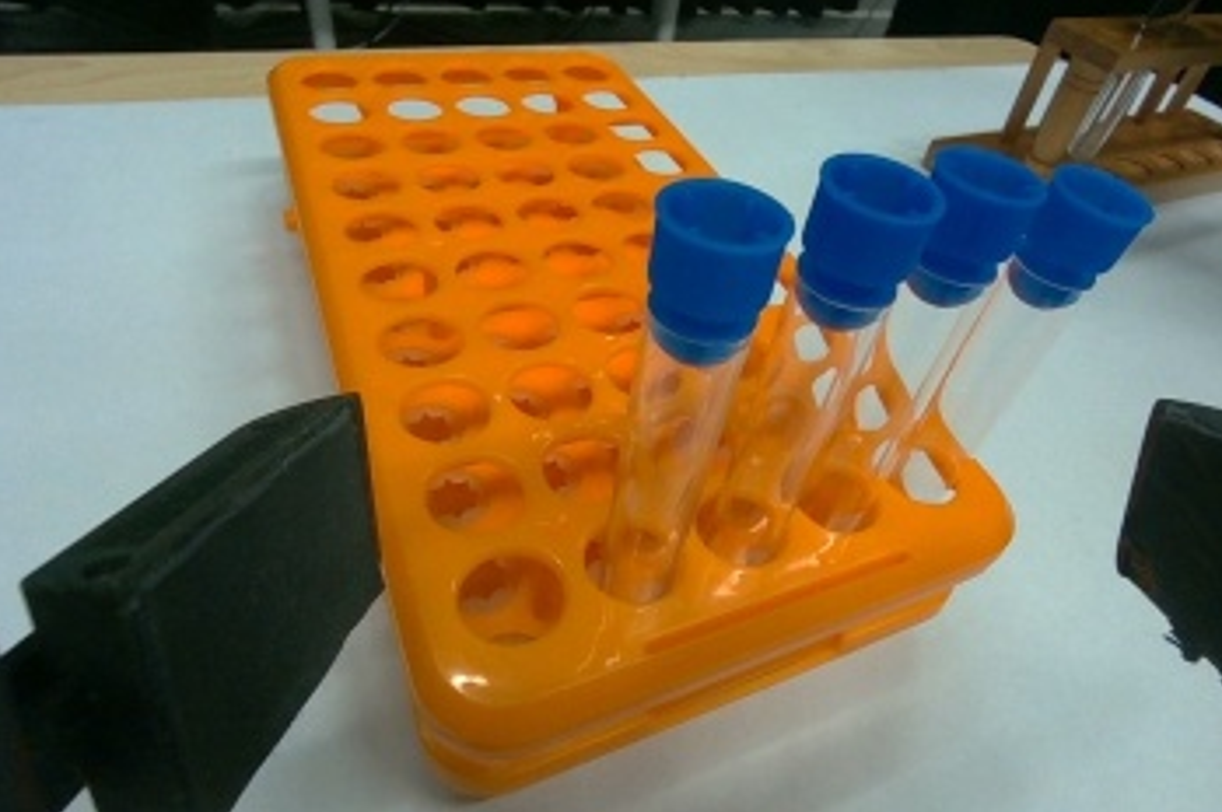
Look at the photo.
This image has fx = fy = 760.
Prompt: To give the blue stopper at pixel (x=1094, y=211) more sideways clearance from the blue cap at pixel (x=723, y=229), which way should the blue stopper be slid in the image, right or left?
a: right b: left
Response: a

Prompt: If a cloth is pulled across the picture starting from the left edge, which gets covered first: the blue stopper or the blue cap at pixel (x=723, y=229)?
a: the blue stopper b: the blue cap
Response: b

Prompt: Of the two upright gridlines in a rule-of-thirds overlay, which one, right or left, is more distant from the wooden tube rack at pixel (x=1174, y=152)?
a: left b: right
Response: a

